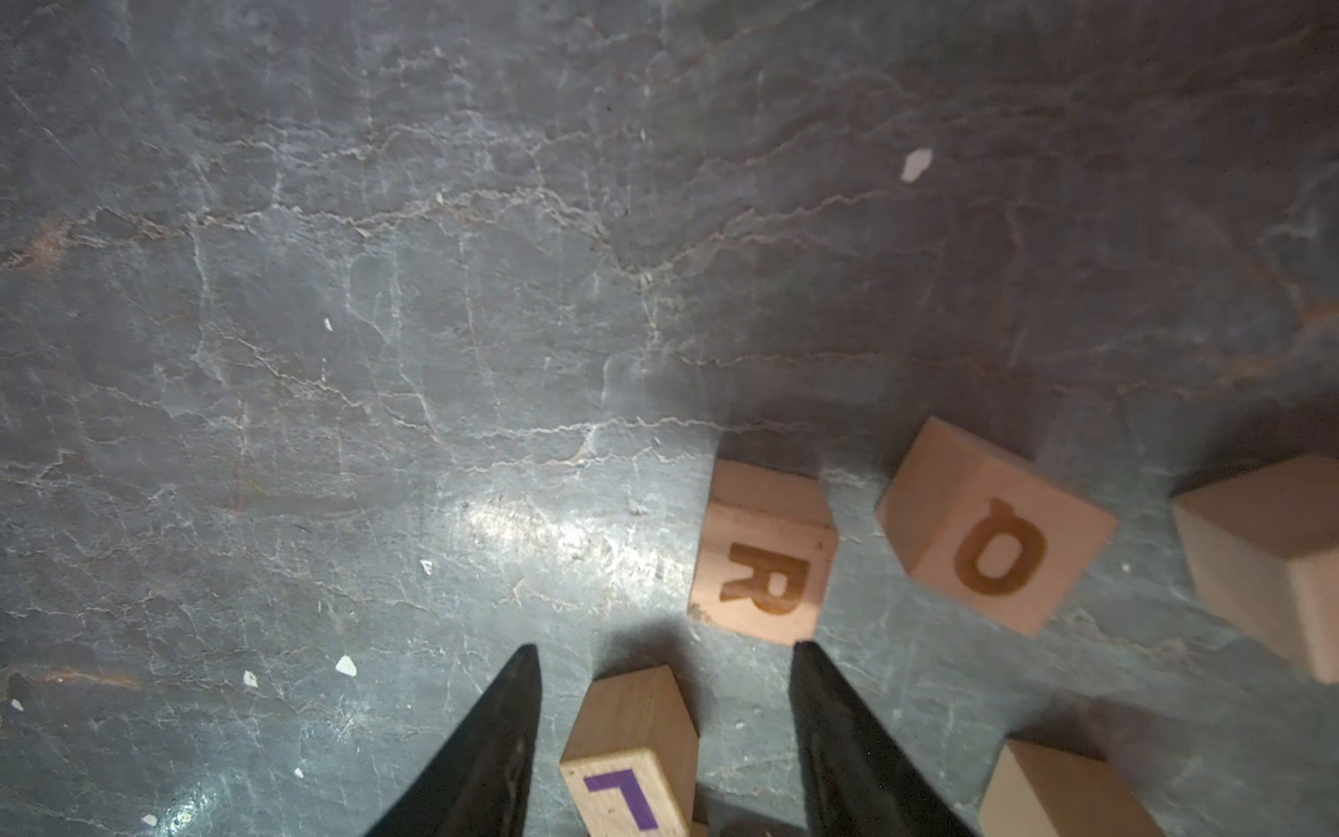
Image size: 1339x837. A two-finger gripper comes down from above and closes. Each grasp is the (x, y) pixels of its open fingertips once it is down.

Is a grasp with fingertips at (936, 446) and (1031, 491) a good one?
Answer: No

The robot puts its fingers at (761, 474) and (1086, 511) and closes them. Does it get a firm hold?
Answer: No

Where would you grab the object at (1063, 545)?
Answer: [[899, 633], [935, 326]]

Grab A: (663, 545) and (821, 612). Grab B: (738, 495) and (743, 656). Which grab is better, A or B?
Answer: A

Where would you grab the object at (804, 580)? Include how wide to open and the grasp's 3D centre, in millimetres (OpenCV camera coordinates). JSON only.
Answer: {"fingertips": [[665, 506], [853, 553]], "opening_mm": 53, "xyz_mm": [27, 31, 131]}

